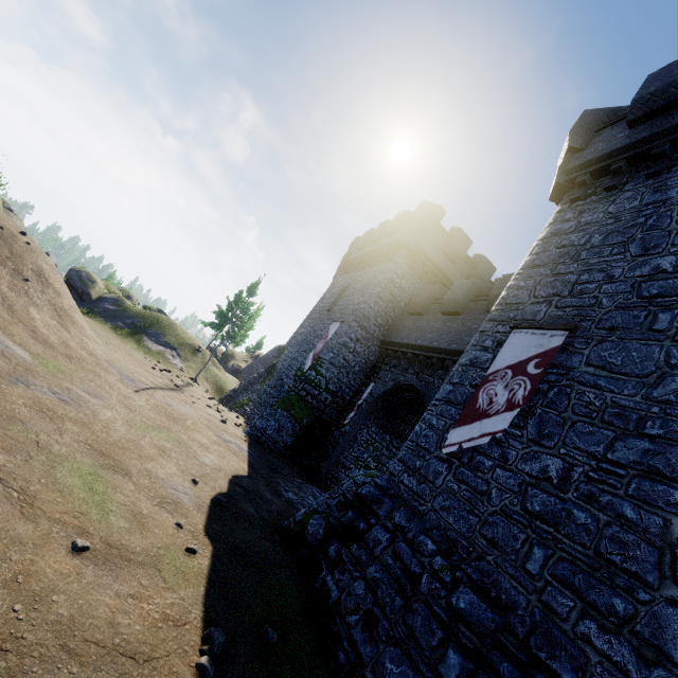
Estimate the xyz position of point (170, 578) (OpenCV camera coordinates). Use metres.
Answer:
(-2.56, 3.64, 5.14)

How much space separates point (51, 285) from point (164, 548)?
40.0 ft

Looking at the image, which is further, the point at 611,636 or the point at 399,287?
the point at 399,287

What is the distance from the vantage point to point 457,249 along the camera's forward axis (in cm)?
2116

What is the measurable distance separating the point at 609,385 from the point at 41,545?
925cm

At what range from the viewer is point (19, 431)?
5922 millimetres

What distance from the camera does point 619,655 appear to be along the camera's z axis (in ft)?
13.9

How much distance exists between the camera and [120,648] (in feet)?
12.3

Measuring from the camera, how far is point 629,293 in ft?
23.9

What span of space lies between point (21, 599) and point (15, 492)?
5.68ft

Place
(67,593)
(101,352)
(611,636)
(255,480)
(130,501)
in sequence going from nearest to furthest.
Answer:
1. (67,593)
2. (611,636)
3. (130,501)
4. (255,480)
5. (101,352)

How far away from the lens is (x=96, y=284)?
1148 inches

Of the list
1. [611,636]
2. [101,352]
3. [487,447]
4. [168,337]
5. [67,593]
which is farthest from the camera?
[168,337]

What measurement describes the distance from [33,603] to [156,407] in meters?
8.94

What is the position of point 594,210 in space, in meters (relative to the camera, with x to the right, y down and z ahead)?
(7.40, -3.72, 9.80)

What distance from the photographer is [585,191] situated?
10594 millimetres

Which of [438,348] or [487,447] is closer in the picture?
[487,447]

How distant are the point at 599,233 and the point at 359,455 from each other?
545 inches

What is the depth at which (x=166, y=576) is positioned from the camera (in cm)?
514

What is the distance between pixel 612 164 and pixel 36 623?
1512 cm

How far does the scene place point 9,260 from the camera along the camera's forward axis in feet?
38.1

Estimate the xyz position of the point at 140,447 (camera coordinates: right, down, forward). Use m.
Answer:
(-4.94, 2.70, 8.44)

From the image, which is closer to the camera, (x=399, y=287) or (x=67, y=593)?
(x=67, y=593)
